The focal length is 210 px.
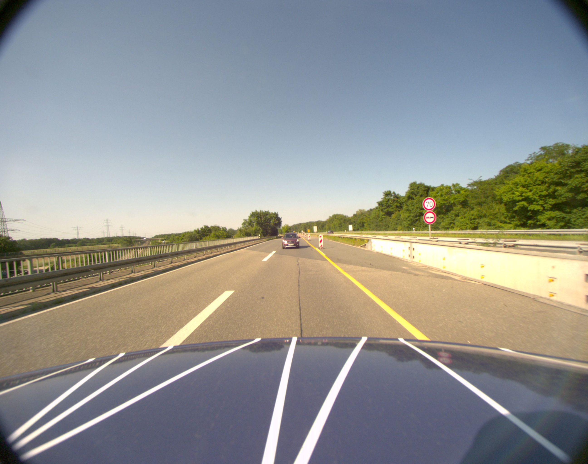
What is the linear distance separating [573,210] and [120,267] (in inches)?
1240

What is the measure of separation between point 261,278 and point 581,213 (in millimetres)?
26283

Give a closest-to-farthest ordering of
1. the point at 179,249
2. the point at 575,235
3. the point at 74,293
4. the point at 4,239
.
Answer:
the point at 74,293 < the point at 179,249 < the point at 575,235 < the point at 4,239

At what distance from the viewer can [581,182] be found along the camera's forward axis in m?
16.0

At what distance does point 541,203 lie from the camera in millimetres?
19621

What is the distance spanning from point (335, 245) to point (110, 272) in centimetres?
1858

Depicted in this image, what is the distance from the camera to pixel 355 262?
10.1 metres

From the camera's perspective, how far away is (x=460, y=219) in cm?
2910

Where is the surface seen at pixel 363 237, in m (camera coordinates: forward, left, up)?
(20.86, -6.94, -0.36)

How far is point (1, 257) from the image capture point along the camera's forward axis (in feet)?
180

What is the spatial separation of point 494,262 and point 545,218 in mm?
23994

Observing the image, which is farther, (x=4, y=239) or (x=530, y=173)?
(x=4, y=239)

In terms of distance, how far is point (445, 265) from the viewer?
6.71 m

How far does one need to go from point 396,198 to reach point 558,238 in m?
37.4

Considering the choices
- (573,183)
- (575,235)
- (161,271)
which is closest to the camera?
(161,271)

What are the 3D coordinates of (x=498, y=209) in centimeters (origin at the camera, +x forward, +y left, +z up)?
(2732, -2695, 326)

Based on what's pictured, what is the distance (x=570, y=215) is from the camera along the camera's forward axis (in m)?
17.2

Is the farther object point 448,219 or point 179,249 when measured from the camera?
point 448,219

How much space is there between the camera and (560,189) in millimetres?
17180

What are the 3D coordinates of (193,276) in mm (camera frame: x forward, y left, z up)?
(8298, 4093, -1708)

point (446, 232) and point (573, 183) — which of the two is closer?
point (573, 183)

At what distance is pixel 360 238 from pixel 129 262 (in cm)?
2038

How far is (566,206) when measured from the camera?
17.7 m
